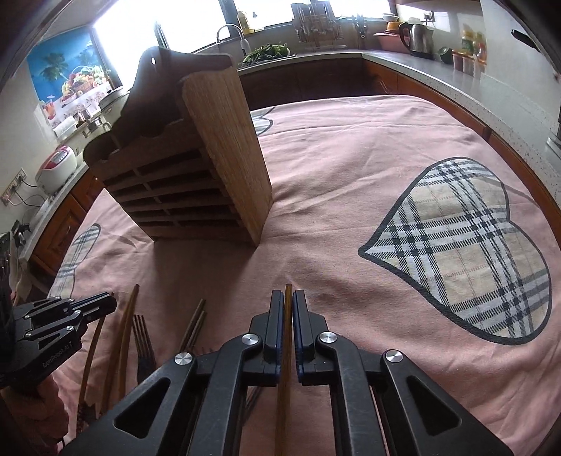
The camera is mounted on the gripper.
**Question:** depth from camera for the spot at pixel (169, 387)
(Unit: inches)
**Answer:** Estimated at 1.8in.

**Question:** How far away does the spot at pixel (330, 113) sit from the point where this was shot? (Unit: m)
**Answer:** Somewhere near 0.318m.

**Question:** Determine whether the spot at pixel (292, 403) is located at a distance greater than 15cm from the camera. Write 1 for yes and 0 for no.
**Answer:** 0

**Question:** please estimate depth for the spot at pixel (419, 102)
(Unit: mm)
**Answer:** The camera is 296mm from the spot at pixel (419, 102).

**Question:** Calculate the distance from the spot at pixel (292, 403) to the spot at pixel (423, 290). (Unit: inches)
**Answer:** My estimate is 4.3in.

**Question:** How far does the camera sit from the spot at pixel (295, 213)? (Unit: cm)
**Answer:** About 19.1cm from the camera.

